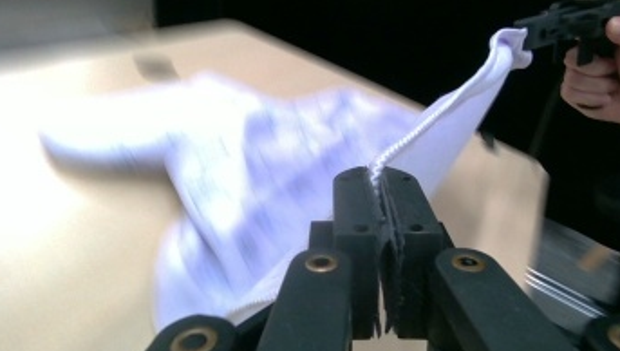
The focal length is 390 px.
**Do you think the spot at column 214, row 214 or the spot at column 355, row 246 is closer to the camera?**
the spot at column 355, row 246

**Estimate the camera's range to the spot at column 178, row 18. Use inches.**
about 57.7 inches

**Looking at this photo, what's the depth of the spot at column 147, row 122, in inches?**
about 15.2 inches

